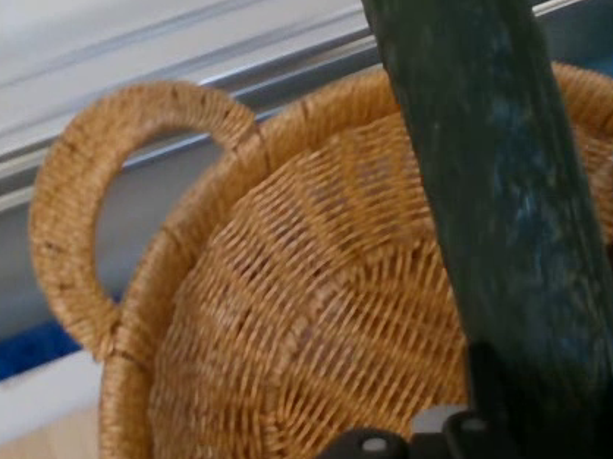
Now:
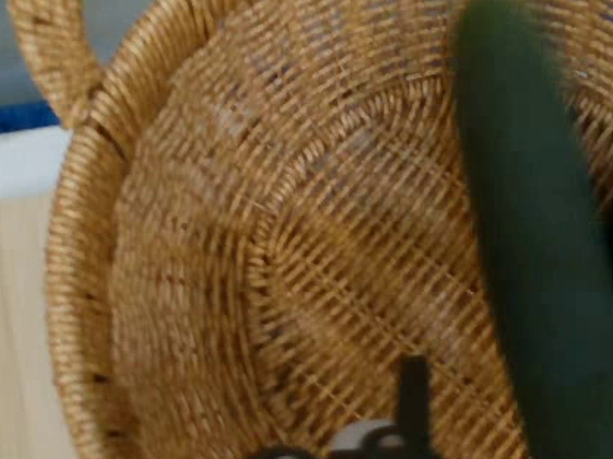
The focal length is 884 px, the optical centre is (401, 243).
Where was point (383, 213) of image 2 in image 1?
[368, 364]
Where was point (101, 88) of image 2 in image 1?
[120, 324]
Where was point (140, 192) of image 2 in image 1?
[164, 396]
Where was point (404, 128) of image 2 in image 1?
[370, 290]
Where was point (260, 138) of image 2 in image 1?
[253, 325]
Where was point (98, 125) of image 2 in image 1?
[123, 352]
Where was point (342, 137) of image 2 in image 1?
[320, 308]
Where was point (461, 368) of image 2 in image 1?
out of view
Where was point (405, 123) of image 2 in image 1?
[370, 286]
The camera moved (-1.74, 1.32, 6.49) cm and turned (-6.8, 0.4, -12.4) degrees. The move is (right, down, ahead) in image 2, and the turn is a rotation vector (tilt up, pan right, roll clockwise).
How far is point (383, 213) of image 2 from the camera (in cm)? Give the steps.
Match in image 1: (368, 364)
Lens distortion: small
With the camera's turn undone = (368, 364) rotated by (6.8, -0.4, 12.4) degrees = (348, 249)
Disparity in y = 249 − 213 = 36 px
Pixels from centre = 249 − 243 = 6 px
Depth = (focal length × move down − pixels from centre × move ahead) / disparity = (884 × 1.32 − 6 × 6.49) / 36 = (1166.88 − 38.94) / 36 = 1127.94 / 36 = 31.3 cm
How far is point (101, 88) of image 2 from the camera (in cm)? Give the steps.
Match in image 1: (120, 324)
Lens distortion: small
With the camera's turn undone = (120, 324) rotated by (6.8, -0.4, 12.4) degrees = (114, 157)
Disparity in y = 157 − 88 = 69 px
Pixels from centre = 157 − 243 = -86 px
Depth = (focal length × move down − pixels from centre × move ahead) / disparity = (884 × 1.32 − (-86) × 6.49) / 69 = (1166.88 − (-558.14)) / 69 = 1725.02 / 69 = 25.0 cm
